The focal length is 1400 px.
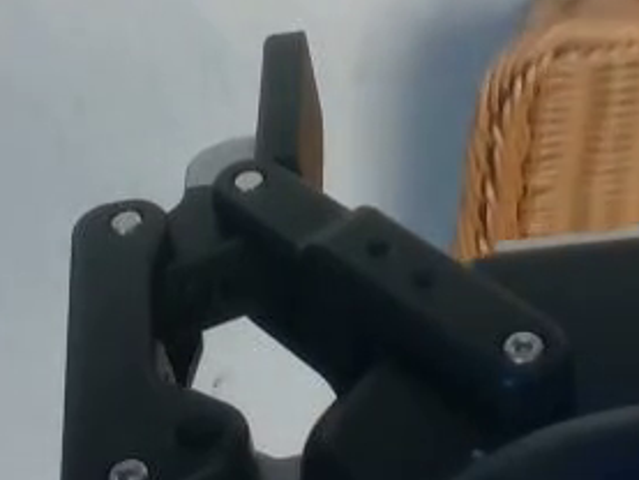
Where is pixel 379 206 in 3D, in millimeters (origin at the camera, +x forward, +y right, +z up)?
(561, 24, 13)

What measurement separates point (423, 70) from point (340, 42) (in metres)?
0.03

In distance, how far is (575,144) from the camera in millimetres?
531

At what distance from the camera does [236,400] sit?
2.077 feet

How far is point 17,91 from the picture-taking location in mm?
515

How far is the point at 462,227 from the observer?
48.9 cm

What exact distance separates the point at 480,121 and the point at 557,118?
0.257 ft

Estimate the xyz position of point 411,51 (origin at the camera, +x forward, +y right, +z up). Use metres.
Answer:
(0.513, 0.034, 0.069)

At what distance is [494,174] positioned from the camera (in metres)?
0.47

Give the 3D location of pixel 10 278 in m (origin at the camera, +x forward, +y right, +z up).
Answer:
(0.577, -0.125, -0.015)

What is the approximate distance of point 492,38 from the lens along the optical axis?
0.51m

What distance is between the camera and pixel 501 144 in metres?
0.46

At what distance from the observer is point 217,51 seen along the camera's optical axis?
508 millimetres

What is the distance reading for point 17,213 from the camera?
554mm

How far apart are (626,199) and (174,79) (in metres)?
0.18
